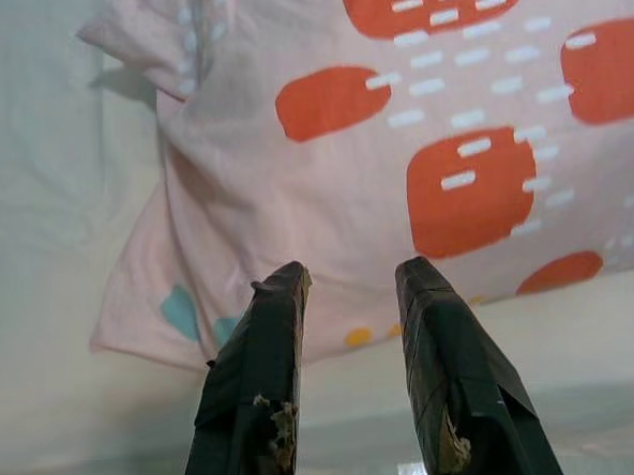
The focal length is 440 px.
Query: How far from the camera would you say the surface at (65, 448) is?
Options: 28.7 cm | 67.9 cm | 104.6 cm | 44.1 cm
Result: 28.7 cm
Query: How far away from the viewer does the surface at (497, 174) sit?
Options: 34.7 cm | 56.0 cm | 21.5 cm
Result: 21.5 cm
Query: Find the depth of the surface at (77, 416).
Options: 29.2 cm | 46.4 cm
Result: 29.2 cm
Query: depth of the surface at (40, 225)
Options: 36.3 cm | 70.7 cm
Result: 36.3 cm
